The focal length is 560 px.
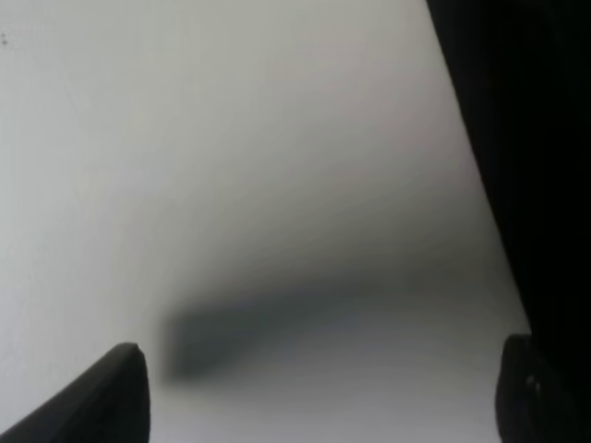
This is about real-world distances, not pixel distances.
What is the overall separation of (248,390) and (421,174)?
0.07 m

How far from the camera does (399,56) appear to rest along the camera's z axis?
0.407ft

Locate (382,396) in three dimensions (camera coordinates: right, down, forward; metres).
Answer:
(0.022, 0.044, 0.141)

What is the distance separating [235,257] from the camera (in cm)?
13.2

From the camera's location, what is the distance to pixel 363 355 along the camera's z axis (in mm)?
139

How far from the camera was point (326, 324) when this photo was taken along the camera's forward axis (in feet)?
0.45

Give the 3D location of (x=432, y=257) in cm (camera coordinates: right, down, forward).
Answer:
(3.3, 0.9, 13.4)

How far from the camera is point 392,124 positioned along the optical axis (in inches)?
5.03

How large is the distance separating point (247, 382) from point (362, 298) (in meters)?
0.04

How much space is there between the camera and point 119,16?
122 millimetres

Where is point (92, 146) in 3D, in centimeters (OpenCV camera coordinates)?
(-4.6, -1.7, 12.9)

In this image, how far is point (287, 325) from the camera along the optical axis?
0.447 ft

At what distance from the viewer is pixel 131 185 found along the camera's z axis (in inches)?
5.14

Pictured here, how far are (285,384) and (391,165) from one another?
0.06 meters

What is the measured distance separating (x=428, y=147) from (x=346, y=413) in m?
0.07

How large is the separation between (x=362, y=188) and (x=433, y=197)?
1.7cm

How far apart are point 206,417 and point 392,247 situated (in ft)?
0.20

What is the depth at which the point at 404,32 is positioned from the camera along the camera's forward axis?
123 millimetres
